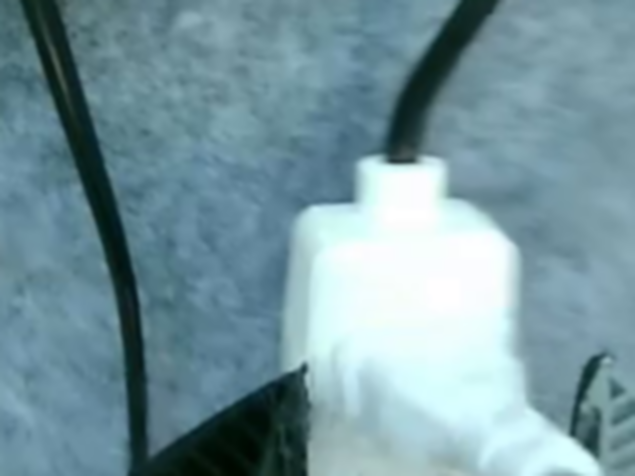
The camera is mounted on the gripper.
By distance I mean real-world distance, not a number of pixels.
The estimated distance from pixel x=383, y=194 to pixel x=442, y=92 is 2 cm.
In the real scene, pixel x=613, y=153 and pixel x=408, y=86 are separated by 3 cm, point to point.
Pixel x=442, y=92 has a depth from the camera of 13 cm.
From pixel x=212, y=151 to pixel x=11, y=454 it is 7 cm.
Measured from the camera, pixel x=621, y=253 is 14 cm away.
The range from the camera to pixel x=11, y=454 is 17 cm.
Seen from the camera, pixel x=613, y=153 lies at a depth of 13 cm.
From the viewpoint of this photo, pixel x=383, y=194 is 12 cm away.
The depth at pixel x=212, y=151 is 14 cm.
